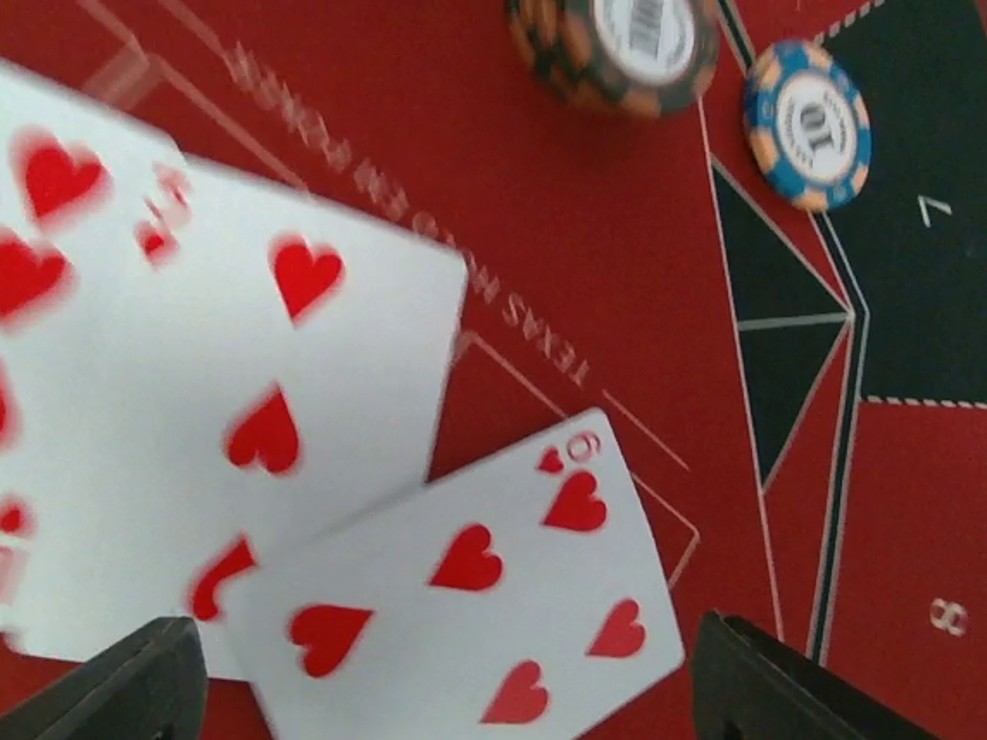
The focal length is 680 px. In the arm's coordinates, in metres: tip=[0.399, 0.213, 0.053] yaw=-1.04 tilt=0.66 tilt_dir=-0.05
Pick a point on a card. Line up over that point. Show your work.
Card: at (442, 642)
Spot straight below the gripper: (382, 616)
Offset right in the picture ≈ 0.012 m
Offset up in the picture ≈ -0.006 m
Picture right, in the arm's axes = (cos(yaw), sin(yaw)) = (cos(-1.04), sin(-1.04)) = (0.506, -0.862)
Picture up, in the arm's axes = (-sin(yaw), cos(yaw)) = (0.862, 0.506)
Move = offset right · picture right + offset up · picture up = 0.012 · (0.506, -0.862) + (-0.006) · (0.862, 0.506) = (0.001, -0.013) m
Target = tip + move = (0.399, 0.213) + (0.001, -0.013) = (0.400, 0.200) m
Length of the move = √(0.001² + (-0.013)²) = 0.013 m
Lined up before moving (within 0.02 m)? 0.013 < 0.02, so yes
